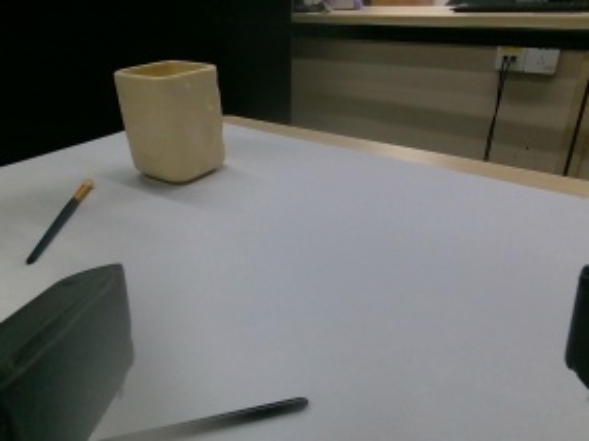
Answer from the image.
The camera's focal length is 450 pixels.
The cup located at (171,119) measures 10.1 cm across.
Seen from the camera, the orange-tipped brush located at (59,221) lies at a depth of 40.8 cm.
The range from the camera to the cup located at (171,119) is 43.9 cm.
